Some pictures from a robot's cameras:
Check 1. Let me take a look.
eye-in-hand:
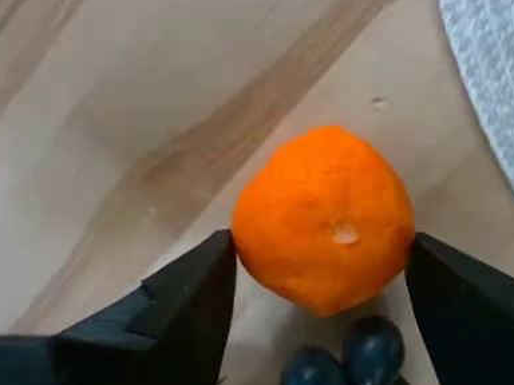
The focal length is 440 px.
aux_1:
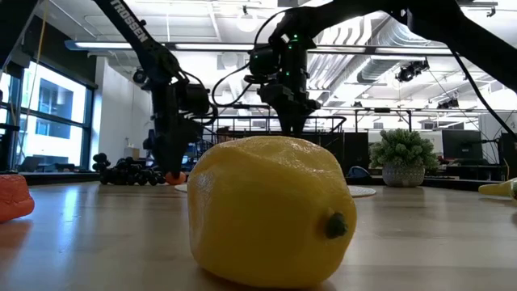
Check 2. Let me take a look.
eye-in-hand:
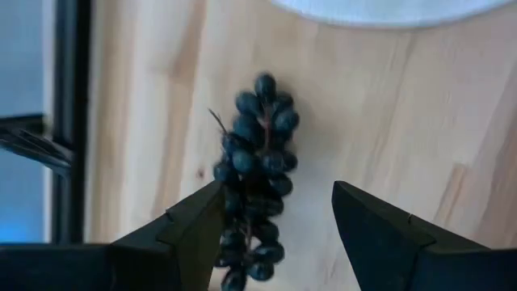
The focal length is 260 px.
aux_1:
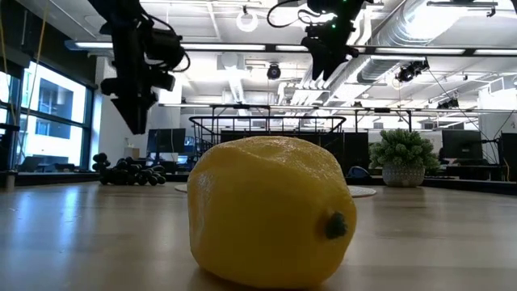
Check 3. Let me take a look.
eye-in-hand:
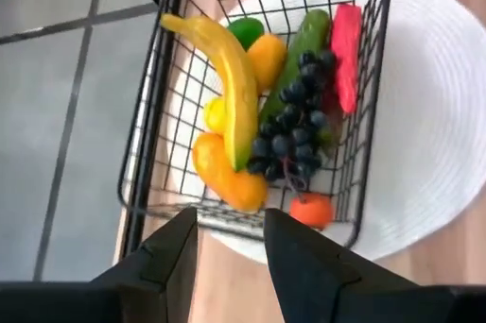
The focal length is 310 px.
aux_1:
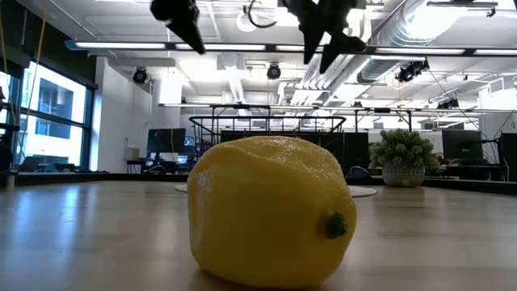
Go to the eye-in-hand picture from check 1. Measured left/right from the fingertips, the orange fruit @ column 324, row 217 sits 2 millimetres left.
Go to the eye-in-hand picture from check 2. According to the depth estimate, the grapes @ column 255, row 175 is 184 millimetres from the camera.
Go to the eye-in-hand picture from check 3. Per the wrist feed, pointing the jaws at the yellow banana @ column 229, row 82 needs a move up.
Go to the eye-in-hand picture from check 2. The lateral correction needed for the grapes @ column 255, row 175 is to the left.
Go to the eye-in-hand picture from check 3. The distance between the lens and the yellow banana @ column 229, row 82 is 330 millimetres.
